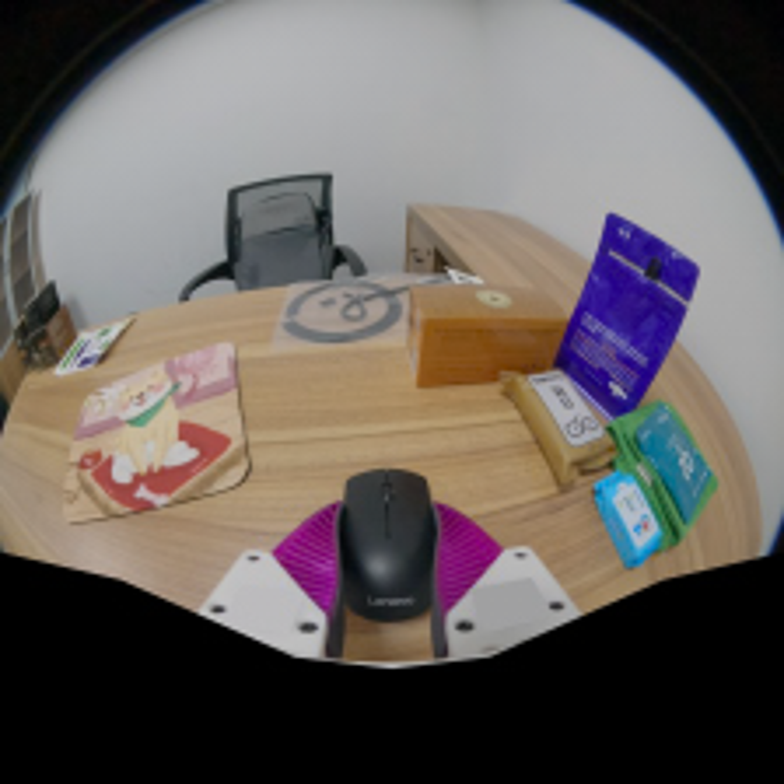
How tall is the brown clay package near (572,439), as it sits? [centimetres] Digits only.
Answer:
3.4
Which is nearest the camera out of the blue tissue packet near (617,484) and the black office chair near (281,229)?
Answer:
blue tissue packet
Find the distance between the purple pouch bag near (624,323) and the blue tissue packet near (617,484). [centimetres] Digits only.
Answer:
15.9
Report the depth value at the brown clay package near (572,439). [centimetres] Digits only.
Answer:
21.1
